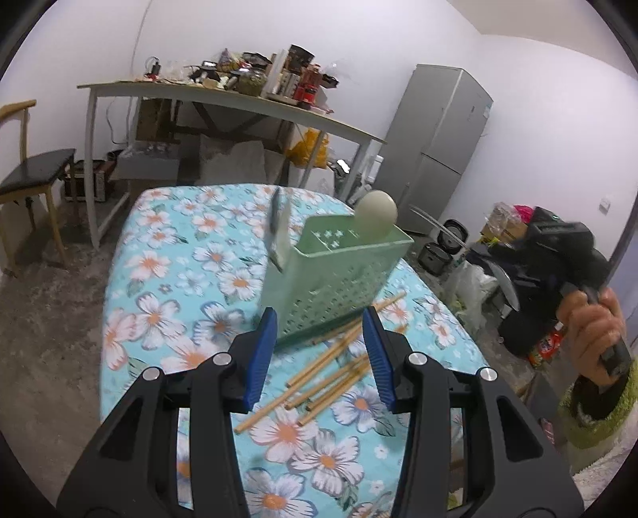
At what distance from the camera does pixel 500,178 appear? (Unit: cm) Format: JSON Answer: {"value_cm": 170}
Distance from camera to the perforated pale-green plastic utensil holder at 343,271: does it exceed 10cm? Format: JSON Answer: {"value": true}
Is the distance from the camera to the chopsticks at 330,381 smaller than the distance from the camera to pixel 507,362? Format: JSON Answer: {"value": true}
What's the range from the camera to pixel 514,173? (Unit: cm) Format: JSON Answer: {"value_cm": 156}
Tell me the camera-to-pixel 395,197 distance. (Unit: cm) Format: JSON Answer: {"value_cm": 208}
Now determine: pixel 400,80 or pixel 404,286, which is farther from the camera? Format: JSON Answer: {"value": "pixel 400,80"}
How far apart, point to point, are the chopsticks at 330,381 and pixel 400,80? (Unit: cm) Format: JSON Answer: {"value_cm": 258}
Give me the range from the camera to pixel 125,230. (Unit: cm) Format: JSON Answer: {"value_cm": 32}
